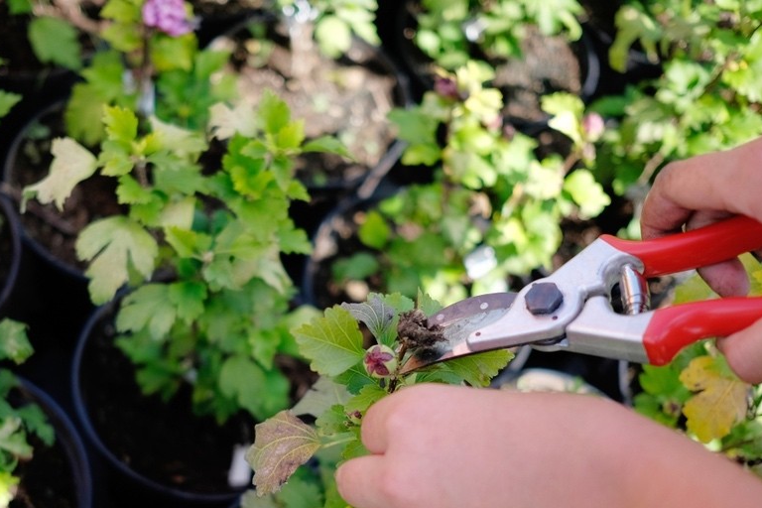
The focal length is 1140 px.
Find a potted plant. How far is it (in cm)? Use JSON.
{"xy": [193, 268], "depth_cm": 66.1}
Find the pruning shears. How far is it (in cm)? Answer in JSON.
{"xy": [606, 303], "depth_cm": 51.2}
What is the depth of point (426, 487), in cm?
42.6
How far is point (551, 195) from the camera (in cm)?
79.2
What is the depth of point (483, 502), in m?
0.42
